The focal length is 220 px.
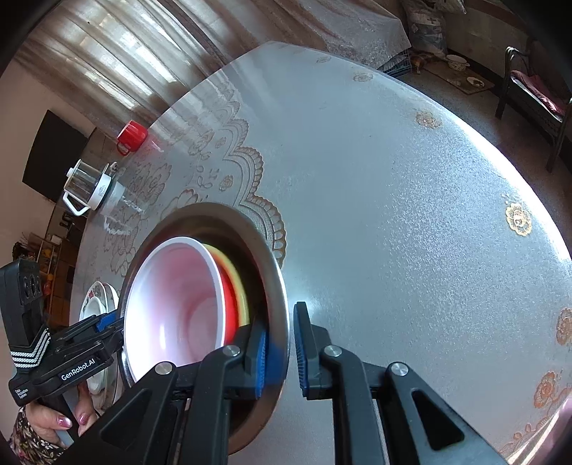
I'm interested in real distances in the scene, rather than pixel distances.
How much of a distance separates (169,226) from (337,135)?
0.556ft

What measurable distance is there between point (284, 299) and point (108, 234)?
497 mm

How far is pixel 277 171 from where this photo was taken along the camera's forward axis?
19.8 cm

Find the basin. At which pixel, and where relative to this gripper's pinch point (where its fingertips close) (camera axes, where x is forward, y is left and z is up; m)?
(277, 283), offset (-0.031, 0.002, 0.021)

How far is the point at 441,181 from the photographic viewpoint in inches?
4.87

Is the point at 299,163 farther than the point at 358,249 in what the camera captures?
Yes

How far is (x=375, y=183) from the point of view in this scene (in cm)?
14.9

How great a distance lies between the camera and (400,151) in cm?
14.7

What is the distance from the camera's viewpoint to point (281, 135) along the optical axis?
0.22 m

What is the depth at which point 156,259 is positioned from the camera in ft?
0.48

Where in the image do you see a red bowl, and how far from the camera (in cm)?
(231,300), 10.5 cm

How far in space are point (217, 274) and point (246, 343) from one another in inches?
1.56

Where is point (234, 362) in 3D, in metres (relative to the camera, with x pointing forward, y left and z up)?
(0.072, 0.017, -0.041)

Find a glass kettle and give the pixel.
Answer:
(86, 184)

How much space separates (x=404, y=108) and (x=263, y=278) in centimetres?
20.9

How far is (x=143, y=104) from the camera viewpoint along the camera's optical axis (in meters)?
1.22

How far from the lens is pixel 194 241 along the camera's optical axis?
12.7 cm

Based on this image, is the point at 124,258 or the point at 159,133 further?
the point at 159,133

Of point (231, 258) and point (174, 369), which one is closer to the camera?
point (174, 369)

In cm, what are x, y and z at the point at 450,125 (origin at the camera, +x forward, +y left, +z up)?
(13.1, -15.5, 11.4)
